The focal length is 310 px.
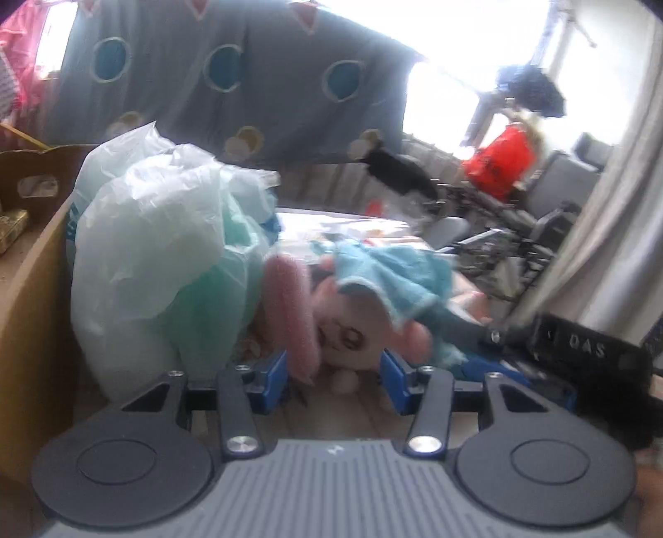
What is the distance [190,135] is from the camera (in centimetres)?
121.4

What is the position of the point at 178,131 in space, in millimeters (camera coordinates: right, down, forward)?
(-734, -720, 1185)

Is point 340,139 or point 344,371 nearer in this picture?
point 344,371

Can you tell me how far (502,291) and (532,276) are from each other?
18.4cm

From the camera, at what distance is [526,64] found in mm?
940

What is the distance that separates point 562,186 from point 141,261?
183.8cm

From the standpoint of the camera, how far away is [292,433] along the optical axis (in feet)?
0.709

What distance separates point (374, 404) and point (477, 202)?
1.287 m

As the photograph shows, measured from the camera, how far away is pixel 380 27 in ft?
4.004

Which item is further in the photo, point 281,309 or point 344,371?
point 344,371

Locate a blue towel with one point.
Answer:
[389,277]

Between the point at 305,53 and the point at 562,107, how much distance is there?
4.095 ft

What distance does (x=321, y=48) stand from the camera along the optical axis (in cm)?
111.0

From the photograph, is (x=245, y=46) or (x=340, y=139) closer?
(x=245, y=46)

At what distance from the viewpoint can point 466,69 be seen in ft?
4.613

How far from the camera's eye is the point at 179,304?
0.154m

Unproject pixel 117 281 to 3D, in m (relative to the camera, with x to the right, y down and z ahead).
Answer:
(-0.111, -0.002, 0.130)

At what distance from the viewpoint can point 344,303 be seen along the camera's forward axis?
0.233 m
